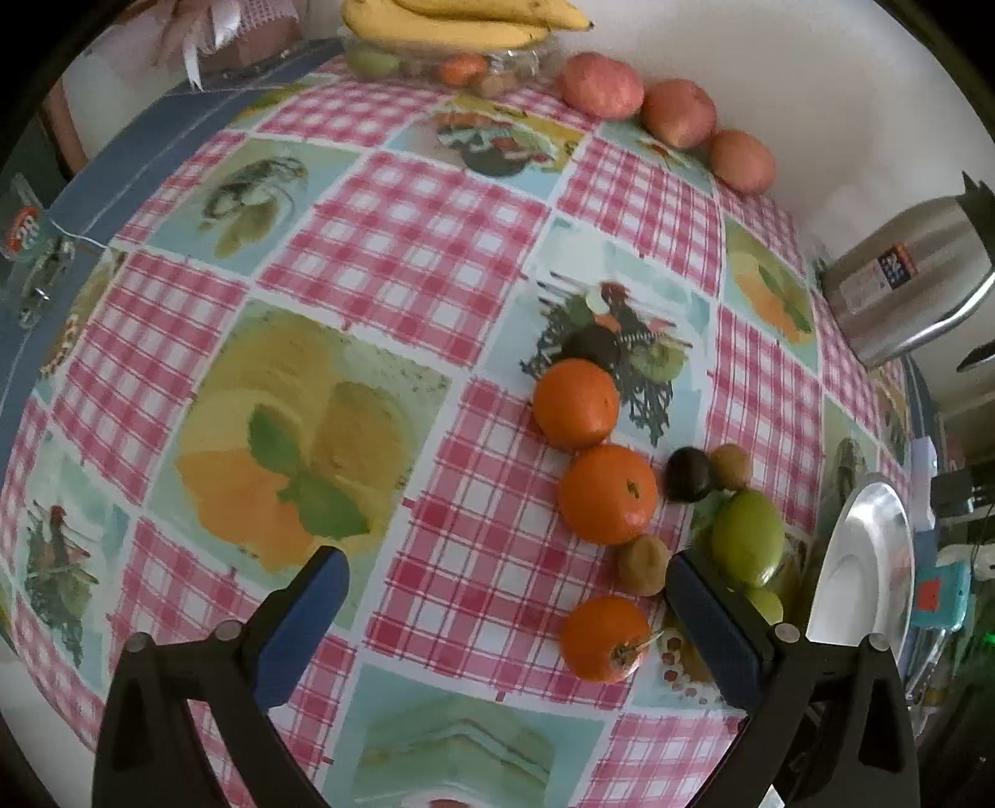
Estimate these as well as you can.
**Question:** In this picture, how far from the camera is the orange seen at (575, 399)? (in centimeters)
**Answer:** 14.0 cm

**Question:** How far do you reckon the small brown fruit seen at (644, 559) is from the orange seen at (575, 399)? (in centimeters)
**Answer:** 7.1 cm

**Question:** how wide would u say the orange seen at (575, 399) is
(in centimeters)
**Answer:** 3.4 cm

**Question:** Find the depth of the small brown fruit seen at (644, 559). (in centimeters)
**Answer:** 14.2 cm

